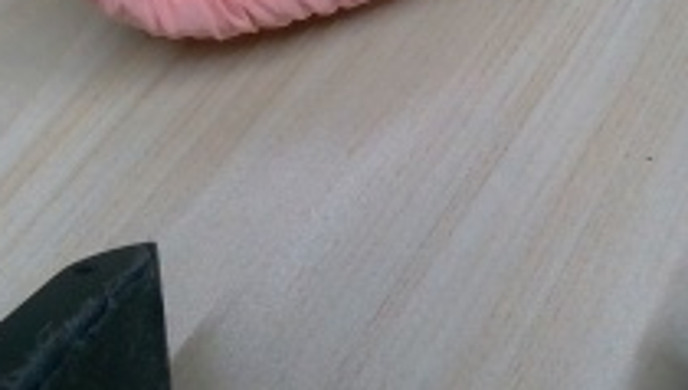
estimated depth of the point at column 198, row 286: 11cm
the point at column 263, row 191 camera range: 12cm
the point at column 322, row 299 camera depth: 11cm
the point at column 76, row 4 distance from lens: 14cm
